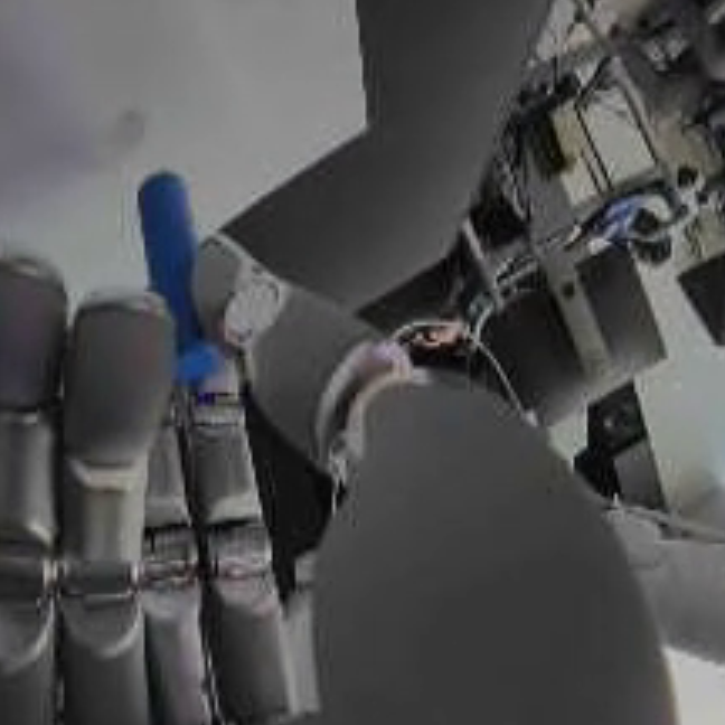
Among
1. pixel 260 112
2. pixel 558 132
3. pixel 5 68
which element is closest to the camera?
pixel 5 68

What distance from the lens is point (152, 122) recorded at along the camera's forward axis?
5.26 inches

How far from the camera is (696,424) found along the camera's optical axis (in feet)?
8.751

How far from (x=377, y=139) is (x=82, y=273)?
16.3cm

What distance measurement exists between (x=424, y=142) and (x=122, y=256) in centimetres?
19.0

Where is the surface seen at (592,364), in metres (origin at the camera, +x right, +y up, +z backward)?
(0.583, 0.012, -1.079)

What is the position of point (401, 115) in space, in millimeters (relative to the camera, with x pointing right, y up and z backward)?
(23, 107, -235)

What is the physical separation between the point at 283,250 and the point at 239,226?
69 mm

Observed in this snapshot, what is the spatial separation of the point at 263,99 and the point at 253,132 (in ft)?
0.056

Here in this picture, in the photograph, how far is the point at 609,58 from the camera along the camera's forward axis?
3.569 feet

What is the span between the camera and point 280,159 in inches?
8.13

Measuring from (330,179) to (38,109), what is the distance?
178 mm

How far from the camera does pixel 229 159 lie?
0.181m

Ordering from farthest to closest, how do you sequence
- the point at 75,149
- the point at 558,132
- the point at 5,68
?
the point at 558,132 > the point at 75,149 > the point at 5,68

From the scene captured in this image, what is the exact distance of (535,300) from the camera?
117.8cm

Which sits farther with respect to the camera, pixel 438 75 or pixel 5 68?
pixel 438 75

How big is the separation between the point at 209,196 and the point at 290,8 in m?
0.086

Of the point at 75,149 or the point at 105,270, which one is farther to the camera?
the point at 105,270

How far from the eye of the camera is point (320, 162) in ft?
0.776

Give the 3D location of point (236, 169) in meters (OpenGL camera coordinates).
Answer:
(-0.054, 0.071, -0.192)

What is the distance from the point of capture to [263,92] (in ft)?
0.519

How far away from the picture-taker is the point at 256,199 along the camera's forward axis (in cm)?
22.7
